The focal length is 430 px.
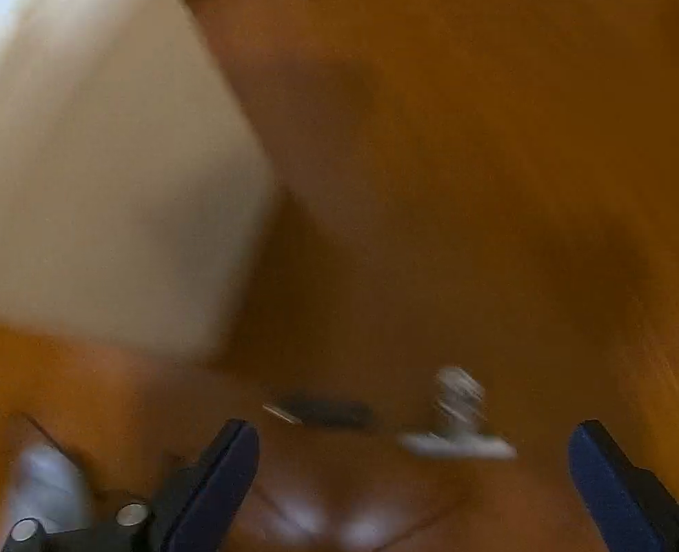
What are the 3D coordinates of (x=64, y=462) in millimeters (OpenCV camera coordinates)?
(-302, 183, 348)

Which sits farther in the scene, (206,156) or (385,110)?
(385,110)

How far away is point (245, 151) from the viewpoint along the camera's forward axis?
316 millimetres

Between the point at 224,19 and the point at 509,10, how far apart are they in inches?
14.43

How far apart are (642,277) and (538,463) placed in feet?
0.536

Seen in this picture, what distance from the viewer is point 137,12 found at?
0.169m

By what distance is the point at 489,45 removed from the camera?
36.7 cm

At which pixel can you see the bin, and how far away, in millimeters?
(73, 170), 171 millimeters

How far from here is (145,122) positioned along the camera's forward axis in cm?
20.8

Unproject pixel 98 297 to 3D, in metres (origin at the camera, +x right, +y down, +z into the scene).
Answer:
(-0.136, 0.009, 0.210)

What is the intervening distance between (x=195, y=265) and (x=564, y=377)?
0.274 m

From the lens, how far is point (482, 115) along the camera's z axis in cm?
34.1

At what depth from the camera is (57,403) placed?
0.369 meters

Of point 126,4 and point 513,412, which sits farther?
point 513,412

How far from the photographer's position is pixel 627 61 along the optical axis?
324mm

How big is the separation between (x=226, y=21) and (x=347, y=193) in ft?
1.162

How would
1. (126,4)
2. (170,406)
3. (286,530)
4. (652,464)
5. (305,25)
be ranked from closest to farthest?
(126,4)
(652,464)
(286,530)
(170,406)
(305,25)

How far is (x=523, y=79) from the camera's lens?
34.4 cm
